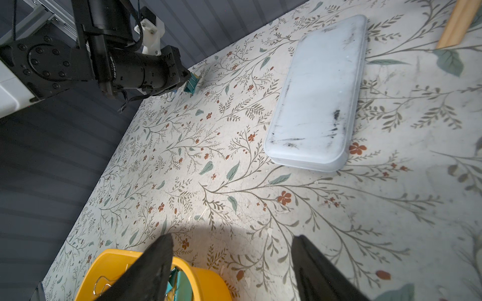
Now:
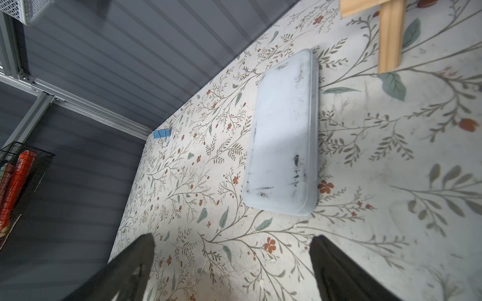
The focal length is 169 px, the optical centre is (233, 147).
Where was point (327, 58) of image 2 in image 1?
[378, 31]
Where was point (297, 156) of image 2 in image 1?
[337, 111]
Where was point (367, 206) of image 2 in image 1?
[401, 168]
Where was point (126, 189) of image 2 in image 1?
[115, 139]
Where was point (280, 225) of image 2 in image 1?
[298, 181]
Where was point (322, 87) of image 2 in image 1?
[367, 58]
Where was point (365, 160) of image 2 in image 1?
[406, 127]
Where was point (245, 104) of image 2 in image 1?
[272, 68]
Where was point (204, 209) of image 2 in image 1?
[210, 162]
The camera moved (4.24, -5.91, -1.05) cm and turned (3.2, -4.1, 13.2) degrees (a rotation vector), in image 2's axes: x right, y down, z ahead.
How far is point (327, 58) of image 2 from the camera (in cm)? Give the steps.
Match in image 1: (378, 31)
Lens distortion: small, but non-square pixels can throw off triangulation
Depth by eye: about 23.1 cm
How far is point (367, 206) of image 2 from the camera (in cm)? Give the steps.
Match in image 1: (401, 168)
Lens distortion: small
Corrected for the turn = (401, 168) rotated by (-3.2, 4.1, -13.2) degrees = (429, 136)
Parallax in y = 136 - 206 = -70 px
Pixels from centre = 136 - 147 = -11 px
Depth = (focal length * move down - pixels from centre * move ahead) / parallax = (169 * (-5.91) - (-11) * (-1.05)) / (-70) = (-998.79 - 11.55) / (-70) = -1010.34 / (-70) = 14.4 cm
